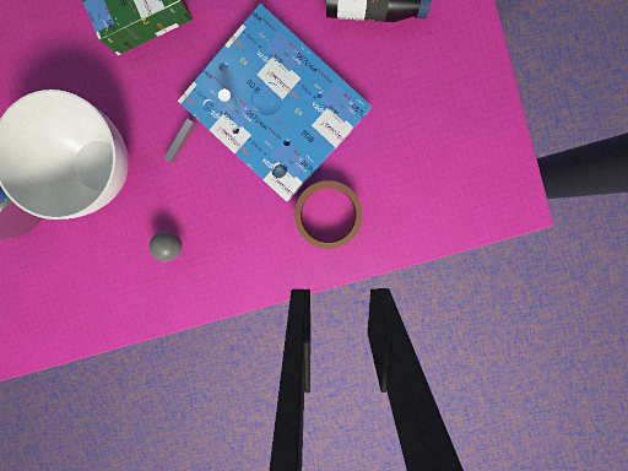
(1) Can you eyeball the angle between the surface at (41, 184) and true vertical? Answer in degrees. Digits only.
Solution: 29
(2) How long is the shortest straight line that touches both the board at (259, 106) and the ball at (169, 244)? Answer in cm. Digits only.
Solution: 14
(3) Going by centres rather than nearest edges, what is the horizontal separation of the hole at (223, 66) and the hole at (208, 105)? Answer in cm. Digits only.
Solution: 6
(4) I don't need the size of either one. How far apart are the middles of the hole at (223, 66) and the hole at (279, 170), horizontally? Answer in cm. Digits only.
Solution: 16
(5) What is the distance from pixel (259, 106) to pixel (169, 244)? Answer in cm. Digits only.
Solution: 23
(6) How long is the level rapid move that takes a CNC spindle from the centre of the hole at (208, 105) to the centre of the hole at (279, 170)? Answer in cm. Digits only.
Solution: 13
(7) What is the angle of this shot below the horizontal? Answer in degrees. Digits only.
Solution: 86
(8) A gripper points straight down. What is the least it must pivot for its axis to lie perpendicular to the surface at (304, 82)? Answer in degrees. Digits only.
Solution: 0
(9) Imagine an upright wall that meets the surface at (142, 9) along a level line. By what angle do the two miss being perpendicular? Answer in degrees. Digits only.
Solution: 1
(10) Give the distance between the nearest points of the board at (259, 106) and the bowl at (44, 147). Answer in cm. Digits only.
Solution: 9
